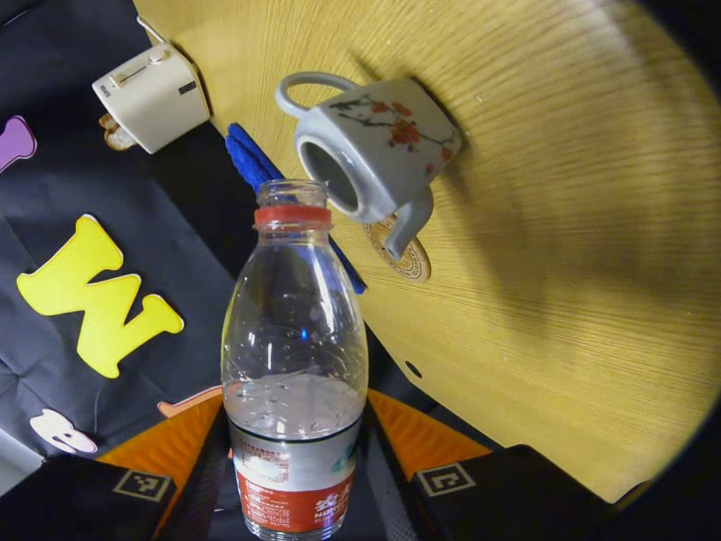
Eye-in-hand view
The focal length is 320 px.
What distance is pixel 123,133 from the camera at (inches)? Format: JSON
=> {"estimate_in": 17.5}
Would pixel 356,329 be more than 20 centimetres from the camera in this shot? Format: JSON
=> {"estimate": false}
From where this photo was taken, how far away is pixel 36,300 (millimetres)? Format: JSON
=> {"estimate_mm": 423}
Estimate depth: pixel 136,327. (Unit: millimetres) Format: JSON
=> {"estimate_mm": 533}
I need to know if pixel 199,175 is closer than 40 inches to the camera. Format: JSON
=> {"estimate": true}
